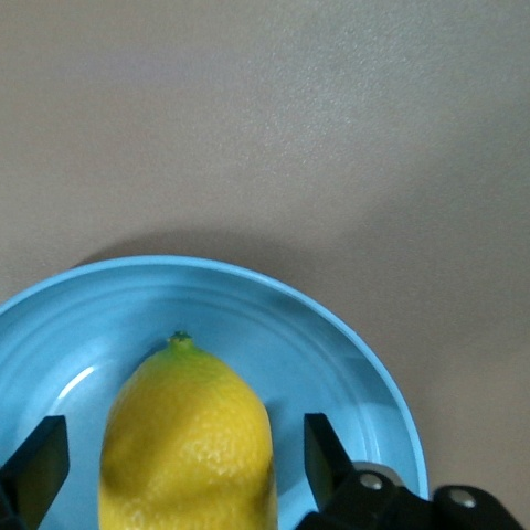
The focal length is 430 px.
<question>Sideways adjustment for the blue plate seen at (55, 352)? Use centimeters. Use a full sentence.</question>
<answer>The off-center distance of the blue plate from the gripper centerline is 5.2 cm to the left.</answer>
<question>whats the distance gripper tips -> the lemon
Use centimeters. Use a full sentence.</question>
<answer>From the end effector fingertips to the lemon it is 4.3 cm.</answer>
<question>Along the approach axis only, how far from the fingertips to the blue plate? Use centimeters. Use a full sentence.</question>
<answer>Measured along the approach axis, the fingertips are short of the blue plate by 0.7 cm.</answer>
